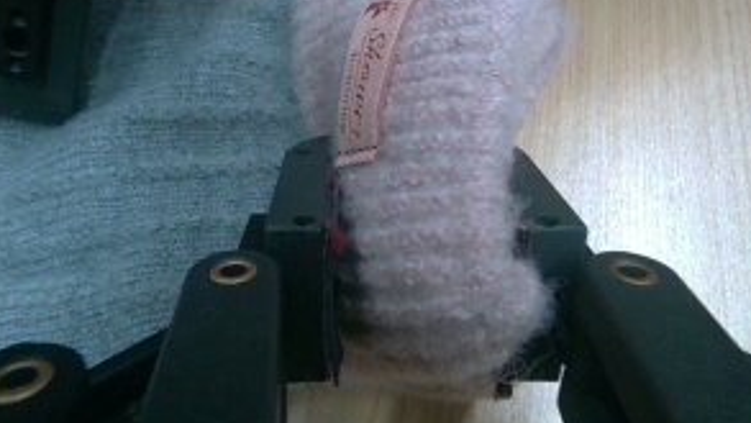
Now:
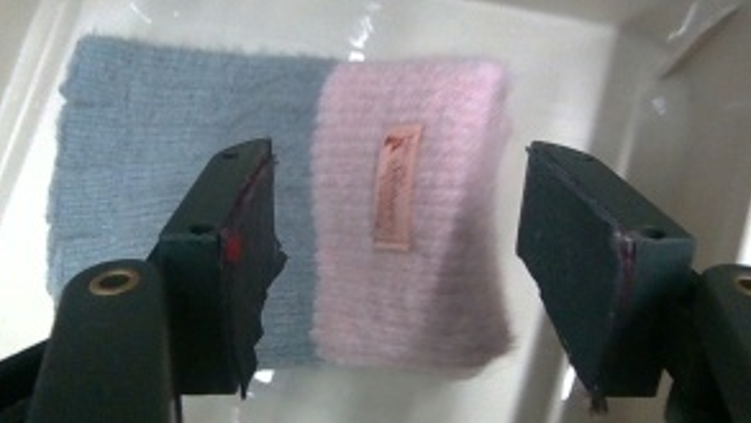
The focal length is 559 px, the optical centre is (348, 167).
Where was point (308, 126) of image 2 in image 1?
moved
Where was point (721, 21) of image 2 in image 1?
out of view
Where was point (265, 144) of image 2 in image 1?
moved
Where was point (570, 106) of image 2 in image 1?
out of view
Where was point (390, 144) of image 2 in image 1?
moved
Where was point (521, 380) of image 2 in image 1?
out of view
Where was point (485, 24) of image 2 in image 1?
out of view
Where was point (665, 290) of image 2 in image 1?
on the gripper
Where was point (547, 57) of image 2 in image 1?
out of view
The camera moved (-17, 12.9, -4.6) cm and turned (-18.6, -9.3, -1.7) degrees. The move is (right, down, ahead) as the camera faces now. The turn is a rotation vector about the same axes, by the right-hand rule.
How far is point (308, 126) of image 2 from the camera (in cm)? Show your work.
Same point in image 1: it moved, so can't triangulate
Estimated depth ≈ 15.8 cm
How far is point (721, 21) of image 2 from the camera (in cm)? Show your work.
Same point in image 1: out of view, so can't triangulate
Estimated depth ≈ 14.2 cm
